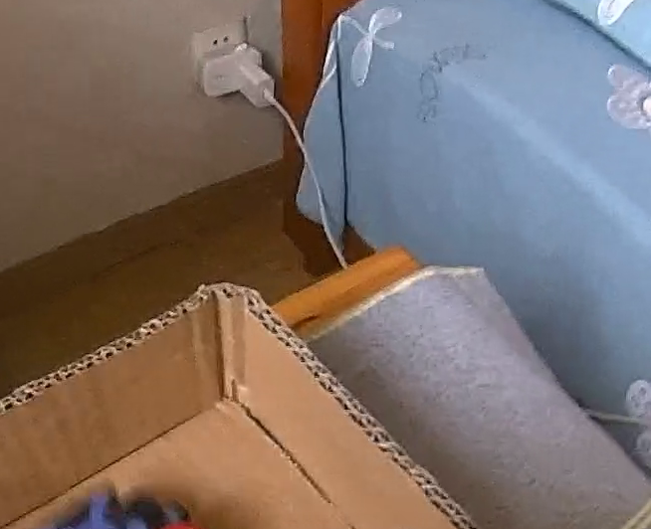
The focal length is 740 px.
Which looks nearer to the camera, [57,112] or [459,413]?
[459,413]

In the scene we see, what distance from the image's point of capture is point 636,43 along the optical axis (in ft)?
2.499

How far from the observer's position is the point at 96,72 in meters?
0.919

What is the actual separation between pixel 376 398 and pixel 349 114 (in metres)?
0.620

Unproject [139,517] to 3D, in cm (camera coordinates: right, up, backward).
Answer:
(-5.8, -8.1, -22.2)

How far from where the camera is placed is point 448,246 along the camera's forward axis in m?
0.815

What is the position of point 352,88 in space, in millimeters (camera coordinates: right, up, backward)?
(37, 208, -864)

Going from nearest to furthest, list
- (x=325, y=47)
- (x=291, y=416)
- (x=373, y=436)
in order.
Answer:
(x=373, y=436), (x=291, y=416), (x=325, y=47)

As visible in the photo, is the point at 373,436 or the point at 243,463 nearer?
the point at 373,436

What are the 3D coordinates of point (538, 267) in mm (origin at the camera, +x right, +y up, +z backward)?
(208, 1, -704)

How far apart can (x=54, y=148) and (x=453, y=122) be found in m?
0.530

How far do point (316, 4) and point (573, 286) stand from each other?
0.444 m

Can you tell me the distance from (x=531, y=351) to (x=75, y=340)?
810mm

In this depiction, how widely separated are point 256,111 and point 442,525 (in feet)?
3.211

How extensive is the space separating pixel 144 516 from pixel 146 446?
0.193ft

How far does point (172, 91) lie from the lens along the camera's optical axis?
3.322ft

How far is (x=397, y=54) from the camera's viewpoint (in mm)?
778

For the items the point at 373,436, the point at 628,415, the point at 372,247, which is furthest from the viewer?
the point at 372,247

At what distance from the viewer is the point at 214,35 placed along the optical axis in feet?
3.287

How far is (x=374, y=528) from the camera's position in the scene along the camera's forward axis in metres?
0.242

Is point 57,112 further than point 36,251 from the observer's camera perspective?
No

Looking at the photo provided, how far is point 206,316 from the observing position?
262 mm

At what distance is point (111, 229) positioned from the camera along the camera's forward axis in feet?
3.543
